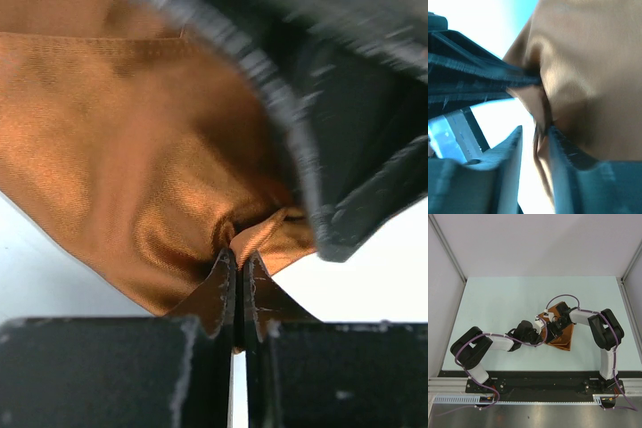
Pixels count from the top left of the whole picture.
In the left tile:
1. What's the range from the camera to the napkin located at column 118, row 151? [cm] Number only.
14.9
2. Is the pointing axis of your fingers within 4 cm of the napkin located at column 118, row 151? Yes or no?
no
